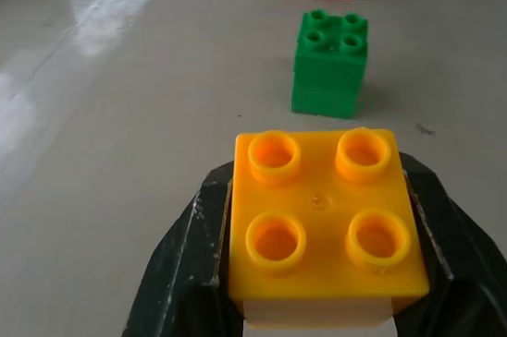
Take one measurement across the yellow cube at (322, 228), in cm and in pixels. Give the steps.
Real span ≈ 3.4 cm
Opposite edges: (232, 230), (415, 226)
Span in pixels = √((415 − 232)² + (230 − 226)²) = 183 px
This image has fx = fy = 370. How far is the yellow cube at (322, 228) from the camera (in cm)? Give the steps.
Depth = focal length × real span ÷ span in pixels = 370 × 3.4 ÷ 183 = 6.9 cm
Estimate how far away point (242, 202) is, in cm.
7.1
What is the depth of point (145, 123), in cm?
18.1
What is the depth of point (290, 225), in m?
0.066
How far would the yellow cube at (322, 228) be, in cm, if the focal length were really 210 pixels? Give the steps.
Depth = focal length × real span ÷ span in pixels = 210 × 3.4 ÷ 183 = 3.9 cm
